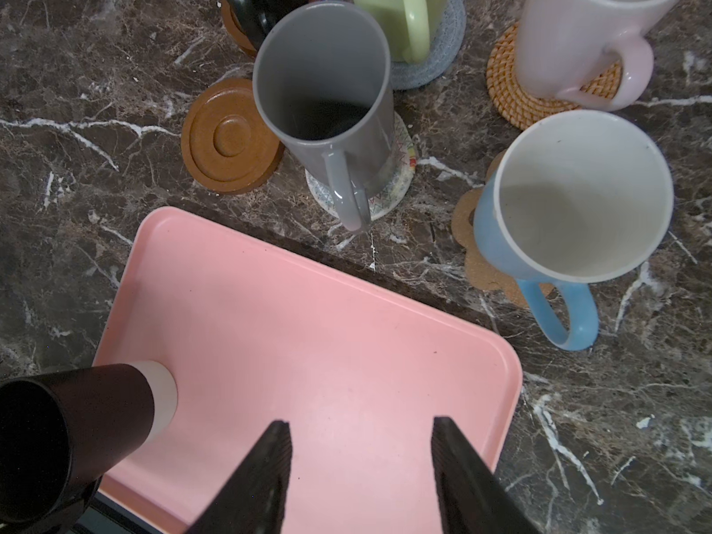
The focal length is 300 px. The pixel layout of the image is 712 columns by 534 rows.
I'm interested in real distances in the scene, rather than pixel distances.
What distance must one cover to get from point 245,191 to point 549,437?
339 millimetres

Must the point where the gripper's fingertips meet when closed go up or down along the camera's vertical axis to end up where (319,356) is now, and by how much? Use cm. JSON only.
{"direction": "down", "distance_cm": 2.7}

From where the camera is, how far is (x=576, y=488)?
236 millimetres

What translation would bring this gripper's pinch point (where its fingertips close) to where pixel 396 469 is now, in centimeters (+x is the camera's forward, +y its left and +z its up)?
(16.4, -3.3, -11.3)

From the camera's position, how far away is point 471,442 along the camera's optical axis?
249mm

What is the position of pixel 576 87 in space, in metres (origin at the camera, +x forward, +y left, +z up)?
(0.222, -0.167, 0.127)

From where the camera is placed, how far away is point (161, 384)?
0.287 m

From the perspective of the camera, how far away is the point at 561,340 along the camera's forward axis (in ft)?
0.573

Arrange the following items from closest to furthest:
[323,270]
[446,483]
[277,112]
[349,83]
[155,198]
[446,483], [277,112], [349,83], [323,270], [155,198]

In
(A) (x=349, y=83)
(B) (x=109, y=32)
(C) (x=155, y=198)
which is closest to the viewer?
(A) (x=349, y=83)

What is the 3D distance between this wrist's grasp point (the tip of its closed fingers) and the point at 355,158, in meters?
0.145

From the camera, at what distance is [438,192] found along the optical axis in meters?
0.271

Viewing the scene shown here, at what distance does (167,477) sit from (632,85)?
0.466 m

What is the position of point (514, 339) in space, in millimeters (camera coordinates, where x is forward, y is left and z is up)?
(251, -134, -57)

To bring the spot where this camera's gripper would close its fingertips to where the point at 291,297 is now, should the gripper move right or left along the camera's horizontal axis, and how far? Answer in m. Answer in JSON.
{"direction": "left", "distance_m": 0.063}

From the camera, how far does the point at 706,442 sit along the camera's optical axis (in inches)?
8.77

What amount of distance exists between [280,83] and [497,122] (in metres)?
0.190

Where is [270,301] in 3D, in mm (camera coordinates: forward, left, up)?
(289, 82, -31)

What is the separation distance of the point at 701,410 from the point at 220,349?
40.5 cm

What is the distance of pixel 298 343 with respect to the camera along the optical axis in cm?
28.2

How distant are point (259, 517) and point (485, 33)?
35.7 centimetres

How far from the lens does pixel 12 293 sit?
349mm

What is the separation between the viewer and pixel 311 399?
0.906 ft

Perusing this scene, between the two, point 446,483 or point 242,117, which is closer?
point 446,483

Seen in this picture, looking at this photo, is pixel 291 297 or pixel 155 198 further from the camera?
pixel 155 198

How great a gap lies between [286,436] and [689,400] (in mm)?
313

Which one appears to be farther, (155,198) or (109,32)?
(109,32)
